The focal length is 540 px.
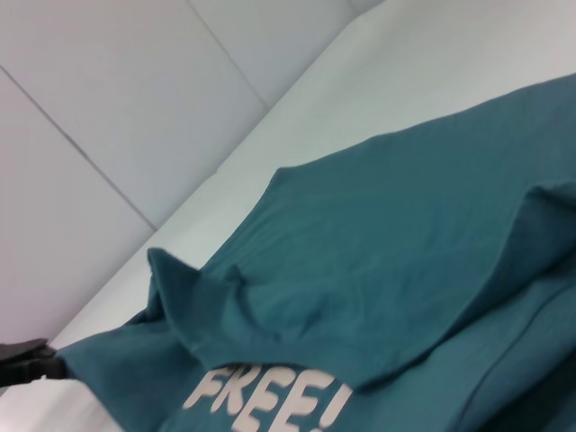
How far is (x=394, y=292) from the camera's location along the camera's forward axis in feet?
1.32

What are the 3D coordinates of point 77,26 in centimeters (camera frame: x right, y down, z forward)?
(-38.0, -33.9, 97.3)

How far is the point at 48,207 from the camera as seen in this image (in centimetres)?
93.3

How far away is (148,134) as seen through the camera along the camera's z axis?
1047 mm

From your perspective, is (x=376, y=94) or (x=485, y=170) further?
(x=376, y=94)

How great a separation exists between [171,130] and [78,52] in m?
0.21

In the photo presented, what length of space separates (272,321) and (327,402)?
0.14m

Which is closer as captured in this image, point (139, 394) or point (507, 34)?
point (139, 394)

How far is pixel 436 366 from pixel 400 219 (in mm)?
191

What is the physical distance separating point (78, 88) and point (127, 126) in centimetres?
10.4

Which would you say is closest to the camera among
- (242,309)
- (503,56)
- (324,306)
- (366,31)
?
(324,306)

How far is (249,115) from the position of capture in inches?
46.95

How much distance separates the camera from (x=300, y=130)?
0.92 meters

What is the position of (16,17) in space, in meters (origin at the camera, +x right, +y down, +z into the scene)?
(-0.458, -0.333, 0.912)

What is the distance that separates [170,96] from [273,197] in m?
0.47

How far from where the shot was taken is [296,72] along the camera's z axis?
128.1 centimetres

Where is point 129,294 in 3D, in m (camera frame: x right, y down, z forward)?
(-0.248, 0.116, 0.830)

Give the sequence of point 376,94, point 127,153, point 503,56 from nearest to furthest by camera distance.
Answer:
1. point 503,56
2. point 376,94
3. point 127,153

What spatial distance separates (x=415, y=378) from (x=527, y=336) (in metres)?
0.07

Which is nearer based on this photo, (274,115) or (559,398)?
(559,398)

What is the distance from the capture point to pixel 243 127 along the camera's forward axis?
1.18 m

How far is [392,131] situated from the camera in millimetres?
648

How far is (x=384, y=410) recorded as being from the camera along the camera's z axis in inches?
12.17
